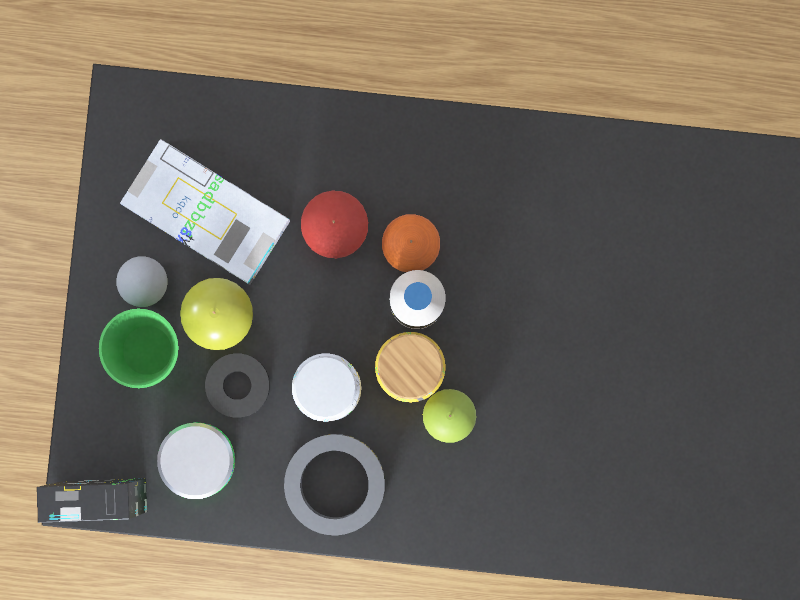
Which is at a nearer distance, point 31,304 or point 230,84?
point 230,84

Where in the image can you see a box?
(91, 500)

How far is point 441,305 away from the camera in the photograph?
265.8 cm

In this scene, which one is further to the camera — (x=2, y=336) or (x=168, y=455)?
(x=2, y=336)

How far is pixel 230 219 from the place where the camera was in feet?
8.98

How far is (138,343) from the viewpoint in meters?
2.76

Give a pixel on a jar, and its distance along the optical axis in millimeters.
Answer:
(326, 387), 2631 millimeters

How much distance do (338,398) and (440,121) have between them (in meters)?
0.36

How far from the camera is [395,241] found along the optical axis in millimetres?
2715

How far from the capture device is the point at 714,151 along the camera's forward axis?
2776mm

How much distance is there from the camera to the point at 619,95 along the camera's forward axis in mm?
3529

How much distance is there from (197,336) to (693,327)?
559 millimetres

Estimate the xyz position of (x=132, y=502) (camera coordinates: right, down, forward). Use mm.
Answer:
(-285, 216, 2610)

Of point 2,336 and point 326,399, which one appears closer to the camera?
point 326,399

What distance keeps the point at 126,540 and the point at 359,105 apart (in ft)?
3.21

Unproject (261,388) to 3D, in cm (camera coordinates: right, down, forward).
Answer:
(-15.5, 9.9, 274.5)

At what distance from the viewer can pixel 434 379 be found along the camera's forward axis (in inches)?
104.98

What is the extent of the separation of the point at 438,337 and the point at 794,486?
0.43 metres

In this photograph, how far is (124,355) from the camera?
9.061ft
